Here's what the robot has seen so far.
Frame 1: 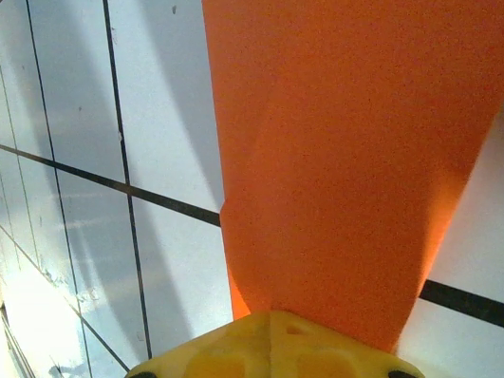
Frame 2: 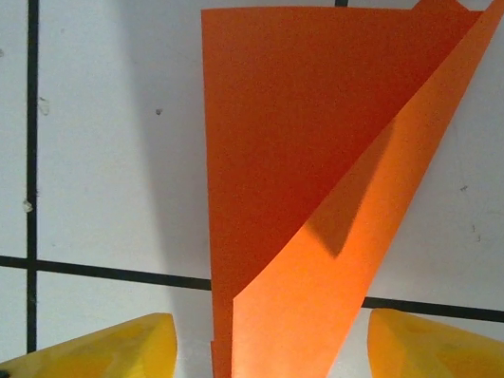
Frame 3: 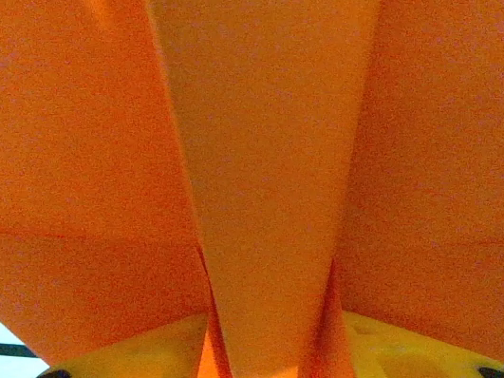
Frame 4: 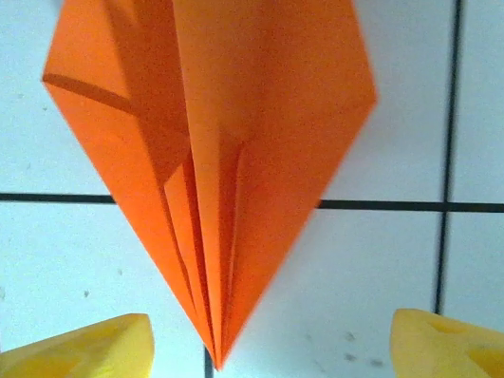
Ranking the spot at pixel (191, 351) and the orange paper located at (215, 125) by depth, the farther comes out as the spot at pixel (191, 351).
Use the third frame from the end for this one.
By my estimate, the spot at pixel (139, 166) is 12.7 centimeters from the camera.
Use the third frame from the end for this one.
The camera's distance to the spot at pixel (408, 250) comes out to 12.0 centimeters.
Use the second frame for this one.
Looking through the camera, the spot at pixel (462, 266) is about 11.9 centimeters away.
